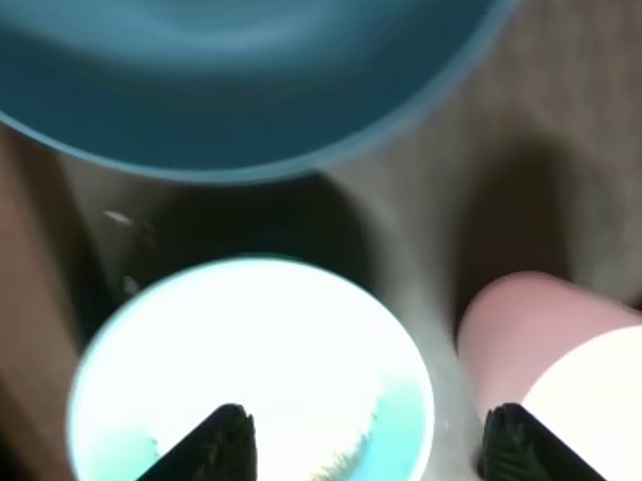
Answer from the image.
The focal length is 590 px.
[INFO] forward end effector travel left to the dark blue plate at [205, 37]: 0.147 meters
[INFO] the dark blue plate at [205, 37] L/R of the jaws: Left
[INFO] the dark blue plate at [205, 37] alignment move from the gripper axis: Left 0.056 meters; up 0.041 meters
